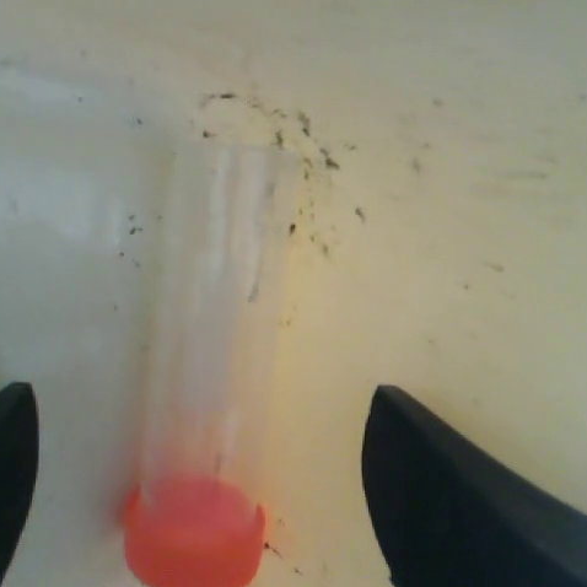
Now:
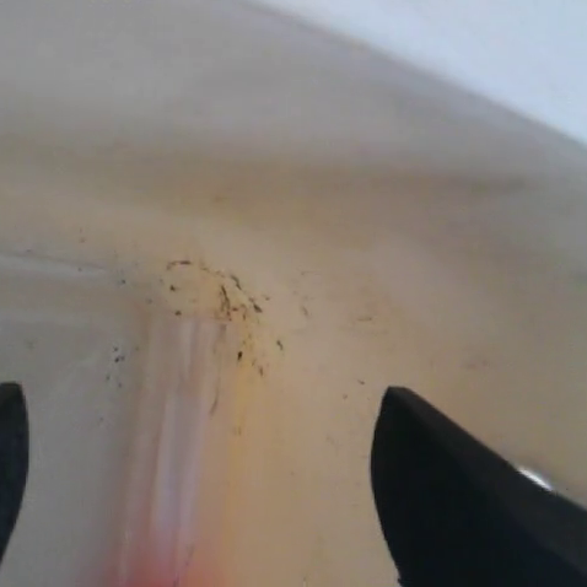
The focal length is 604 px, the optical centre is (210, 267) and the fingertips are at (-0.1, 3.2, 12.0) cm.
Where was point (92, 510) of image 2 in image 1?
[103, 418]
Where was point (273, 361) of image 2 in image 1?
[346, 237]
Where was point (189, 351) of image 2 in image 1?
[222, 220]
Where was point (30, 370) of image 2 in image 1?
[17, 245]
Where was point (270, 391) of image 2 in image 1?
[337, 275]
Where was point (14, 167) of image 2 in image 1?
out of view
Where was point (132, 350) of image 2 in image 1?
[150, 218]
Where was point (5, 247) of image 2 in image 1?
out of view
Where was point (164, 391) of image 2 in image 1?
[191, 272]
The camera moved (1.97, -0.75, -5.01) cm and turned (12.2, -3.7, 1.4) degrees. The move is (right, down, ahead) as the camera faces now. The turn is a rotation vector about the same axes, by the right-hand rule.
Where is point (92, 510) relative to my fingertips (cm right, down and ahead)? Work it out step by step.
Match in image 1: (103, 418)
Lens distortion: small
Without the rotation = (103, 418) rotated by (-12.2, 3.7, -1.4) degrees = (142, 565)
Parallax in y = 565 - 510 = 55 px
Pixels from centre = 565 - 267 = 298 px
Depth = (focal length · move down - pixels from centre · move ahead) / parallax = (604 · (-0.75) - 298 · (-5.01)) / 55 = (-453 - (-1492.98)) / 55 = 1039.98 / 55 = 18.9 cm
Right of the camera = (x - centre x) · depth / focal length = (92 - 210) · 18.9 / 604 = -3.7 cm
Down from the camera = (y - centre y) · depth / focal length = (510 - 267) · 18.9 / 604 = 7.6 cm
From the fingertips = (right, down, depth) - fingertips = (-3.7, 7.6, 18.9) - (-0.1, 3.2, 12.0) = (-3.6, 4.4, 6.9) cm
Between the fingers? no
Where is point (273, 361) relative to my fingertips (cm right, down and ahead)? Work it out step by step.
Match in image 1: (346, 237)
Lens distortion: small
Without the rotation = (346, 237) rotated by (-12.2, 3.7, -1.4) degrees = (390, 363)
Parallax in x = 390 - 273 = 117 px
Pixels from centre = 390 - 210 = 180 px
Depth = (focal length · move right - pixels from centre · move ahead) / parallax = (604 · 1.97 - 180 · (-5.01)) / 117 = (1189.88 - (-901.8)) / 117 = 2091.68 / 117 = 17.9 cm
Right of the camera = (x - centre x) · depth / focal length = (273 - 210) · 17.9 / 604 = 1.9 cm
Down from the camera = (y - centre y) · depth / focal length = (361 - 267) · 17.9 / 604 = 2.8 cm
From the fingertips = (right, down, depth) - fingertips = (1.9, 2.8, 17.9) - (-0.1, 3.2, 12.0) = (2.0, -0.4, 5.9) cm
Between the fingers? no
